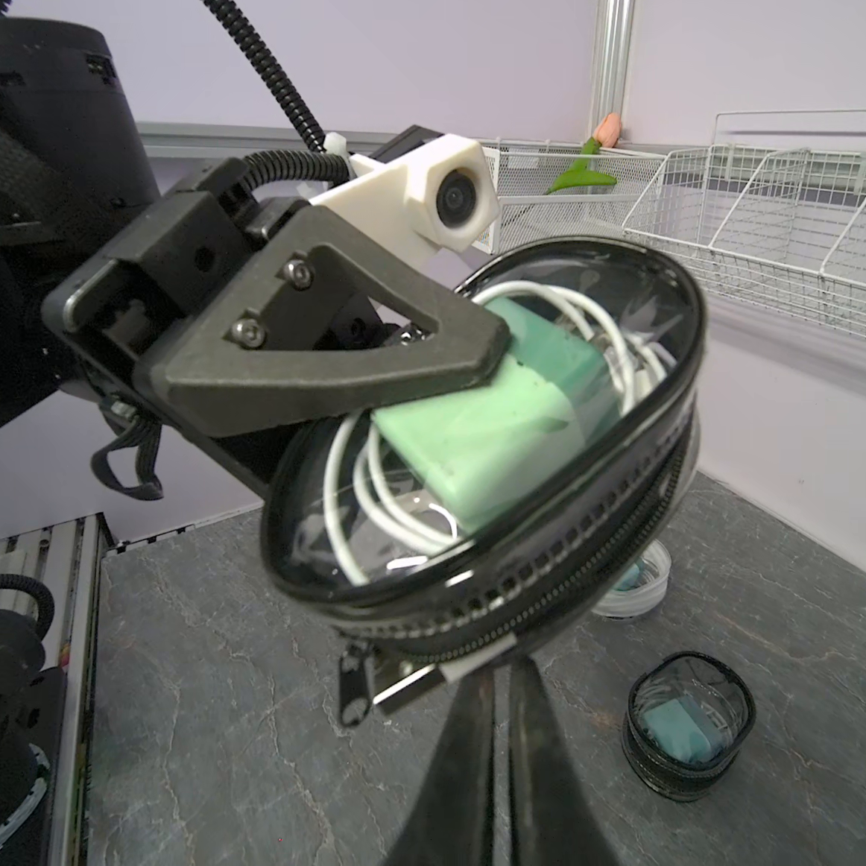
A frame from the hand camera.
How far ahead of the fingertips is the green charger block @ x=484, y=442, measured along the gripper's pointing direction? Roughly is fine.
Something like 0.02 m.

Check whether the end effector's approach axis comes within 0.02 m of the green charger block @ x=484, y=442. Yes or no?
no

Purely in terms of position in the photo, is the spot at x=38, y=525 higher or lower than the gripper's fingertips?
In the photo, the spot at x=38, y=525 appears higher than the gripper's fingertips.

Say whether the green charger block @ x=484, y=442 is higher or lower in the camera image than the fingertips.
In the camera image, the green charger block @ x=484, y=442 appears higher than the fingertips.

